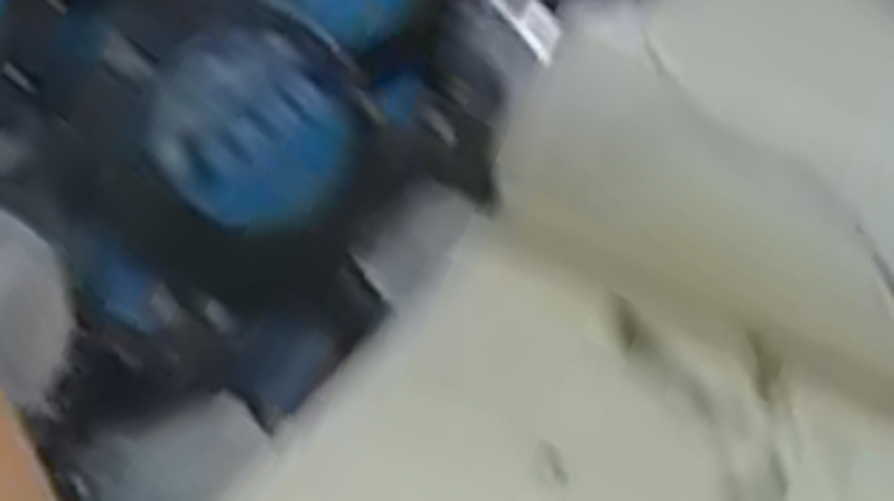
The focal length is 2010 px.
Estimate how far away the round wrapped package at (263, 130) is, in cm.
136.1
